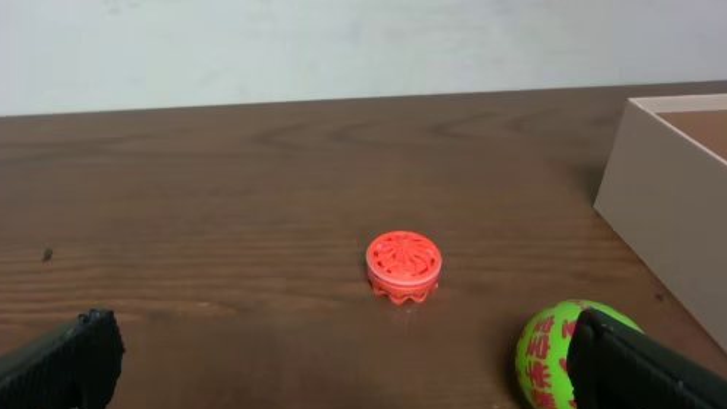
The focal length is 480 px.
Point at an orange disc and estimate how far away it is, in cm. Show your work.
Position in the image: (402, 254)
Edges: (368, 267), (440, 267)
Size in the image = 440 - 368 = 72 px
Physical size ≈ 4.9 cm
Distance = focal length × physical size / size in the image = 480 × 4.9 / 72 = 32.7 cm
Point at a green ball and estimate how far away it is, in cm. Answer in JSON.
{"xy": [545, 339], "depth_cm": 23.2}
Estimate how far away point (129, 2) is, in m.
0.544
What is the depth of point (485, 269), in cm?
35.1
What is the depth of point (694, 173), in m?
0.293
